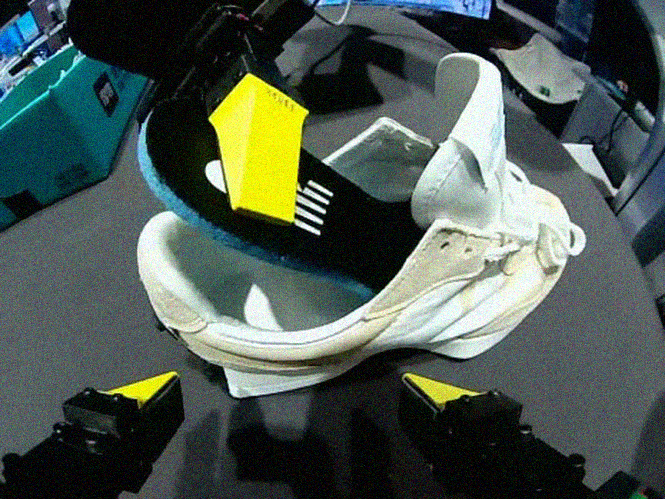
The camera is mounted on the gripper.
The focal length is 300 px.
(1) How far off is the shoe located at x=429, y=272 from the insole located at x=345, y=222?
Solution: 3.7 cm
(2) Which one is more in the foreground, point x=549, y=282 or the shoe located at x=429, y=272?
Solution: the shoe located at x=429, y=272
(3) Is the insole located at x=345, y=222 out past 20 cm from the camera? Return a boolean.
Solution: false
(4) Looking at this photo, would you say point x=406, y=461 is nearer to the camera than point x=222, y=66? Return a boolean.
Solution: false
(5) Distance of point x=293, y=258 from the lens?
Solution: 8.8 cm
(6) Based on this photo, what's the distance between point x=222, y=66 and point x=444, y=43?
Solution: 60.2 cm
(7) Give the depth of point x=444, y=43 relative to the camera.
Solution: 49.1 cm
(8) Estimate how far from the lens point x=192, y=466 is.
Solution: 14.3 cm
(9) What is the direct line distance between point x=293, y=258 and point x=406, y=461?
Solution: 15.5 cm
